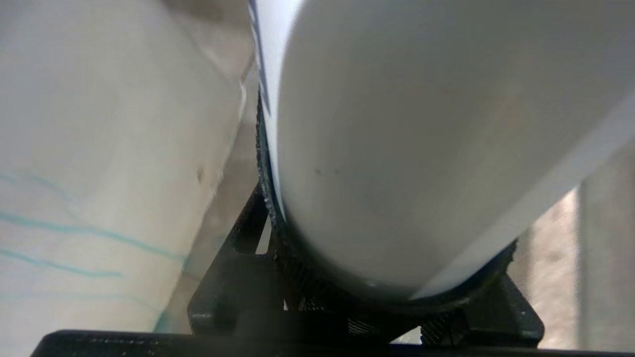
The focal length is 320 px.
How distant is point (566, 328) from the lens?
285 millimetres

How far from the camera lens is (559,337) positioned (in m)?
0.28

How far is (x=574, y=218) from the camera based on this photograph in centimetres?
32.3

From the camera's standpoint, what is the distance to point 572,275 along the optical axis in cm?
30.3

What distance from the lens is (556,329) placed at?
0.935ft

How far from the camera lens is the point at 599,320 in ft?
0.95

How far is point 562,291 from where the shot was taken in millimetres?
297

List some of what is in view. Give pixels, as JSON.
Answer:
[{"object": "cleaner", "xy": [421, 124]}]

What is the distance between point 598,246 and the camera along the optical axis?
31.4cm
